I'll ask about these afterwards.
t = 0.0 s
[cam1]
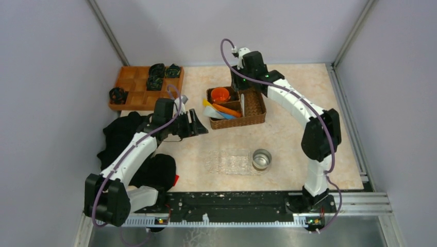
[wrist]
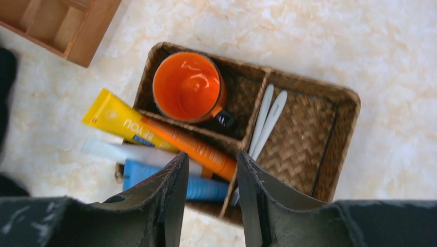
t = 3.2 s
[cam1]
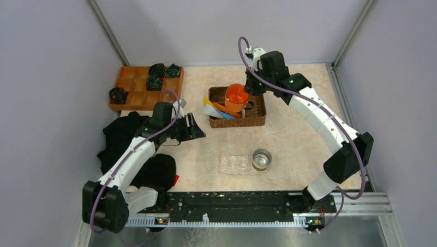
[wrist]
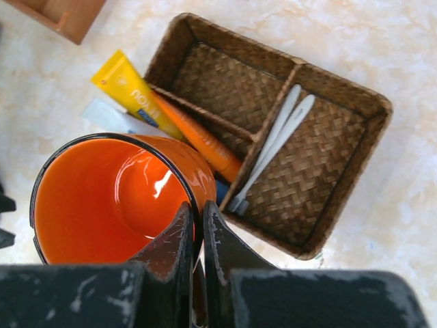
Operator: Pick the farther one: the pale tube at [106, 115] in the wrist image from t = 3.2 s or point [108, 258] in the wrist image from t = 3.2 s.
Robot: The pale tube at [106, 115] in the wrist image from t = 3.2 s.
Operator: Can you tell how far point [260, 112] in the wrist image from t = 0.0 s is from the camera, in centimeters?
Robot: 32.4 cm.
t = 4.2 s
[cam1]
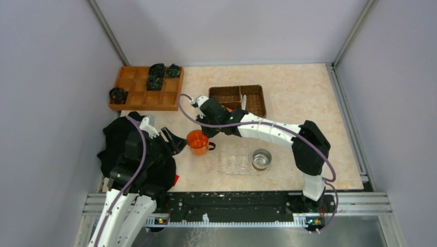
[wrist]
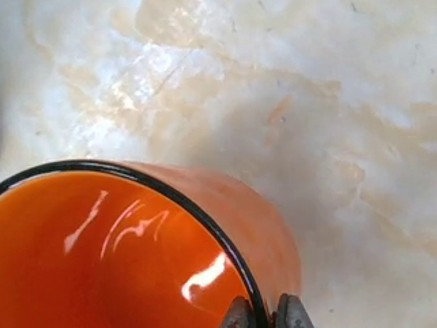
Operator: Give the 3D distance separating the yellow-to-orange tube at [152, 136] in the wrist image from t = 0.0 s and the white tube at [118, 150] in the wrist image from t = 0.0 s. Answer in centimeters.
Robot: 4.7 cm.
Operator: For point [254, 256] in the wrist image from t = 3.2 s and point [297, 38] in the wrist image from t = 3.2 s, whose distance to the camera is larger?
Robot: Point [297, 38] in the wrist image from t = 3.2 s.
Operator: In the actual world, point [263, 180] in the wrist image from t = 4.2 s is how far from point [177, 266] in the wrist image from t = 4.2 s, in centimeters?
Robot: 7.2 cm.
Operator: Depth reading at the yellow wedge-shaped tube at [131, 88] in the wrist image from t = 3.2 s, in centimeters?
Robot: 32.1 cm.
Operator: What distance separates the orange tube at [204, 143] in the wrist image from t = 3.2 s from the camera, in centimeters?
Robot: 35.0 cm.
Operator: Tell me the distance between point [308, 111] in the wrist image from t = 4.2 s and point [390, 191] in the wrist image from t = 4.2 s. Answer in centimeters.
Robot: 4.8 cm.
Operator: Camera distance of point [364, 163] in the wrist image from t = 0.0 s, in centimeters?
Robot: 31.2 cm.
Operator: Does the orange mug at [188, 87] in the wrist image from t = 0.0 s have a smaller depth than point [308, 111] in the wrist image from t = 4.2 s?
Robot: No.
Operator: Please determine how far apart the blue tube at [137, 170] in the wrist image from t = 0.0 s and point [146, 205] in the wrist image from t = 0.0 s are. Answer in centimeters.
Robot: 20.3 cm.
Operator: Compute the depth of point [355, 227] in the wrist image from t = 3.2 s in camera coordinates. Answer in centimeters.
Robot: 37.5 cm.
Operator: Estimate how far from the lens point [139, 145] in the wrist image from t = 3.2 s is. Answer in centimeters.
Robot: 13.6 cm.
